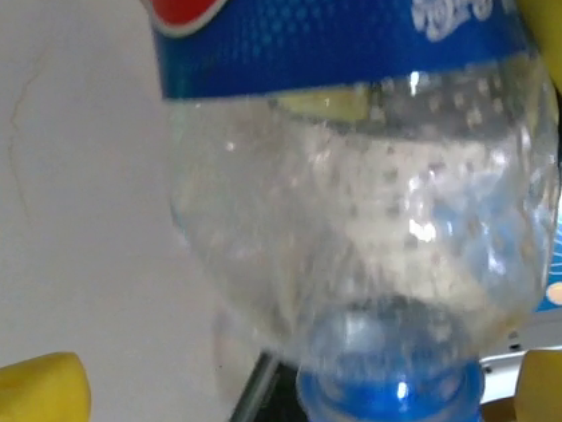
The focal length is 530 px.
Q: Which is nearer to us in this shot, point (88, 47) or point (97, 185)?
A: point (97, 185)
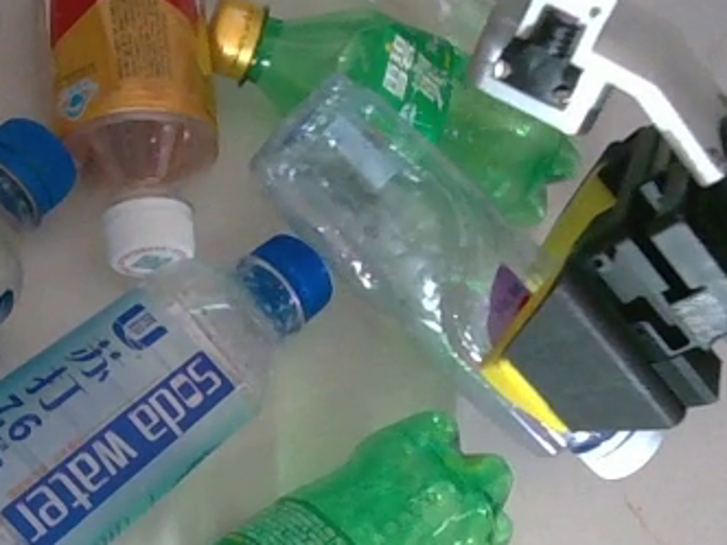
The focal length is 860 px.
Q: Which is nearer to us in this shot, point (653, 379) or point (454, 392)?
A: point (653, 379)
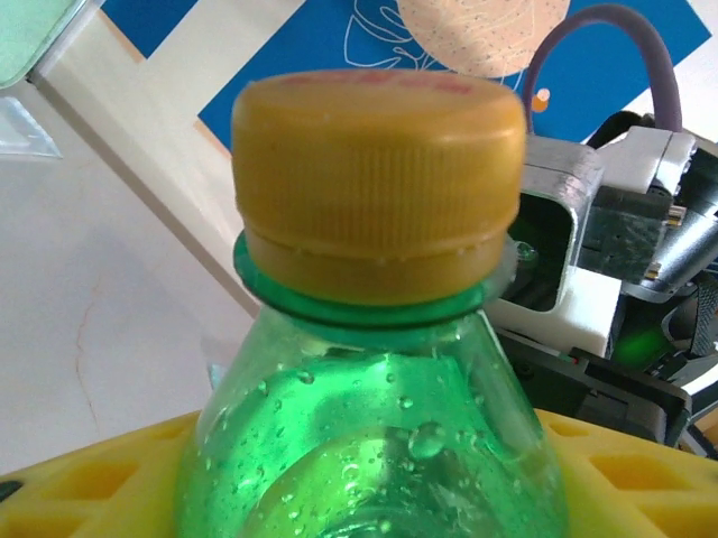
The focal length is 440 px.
Q: Which is nearer to us in this shot, point (6, 414) or point (338, 176)?
A: point (338, 176)
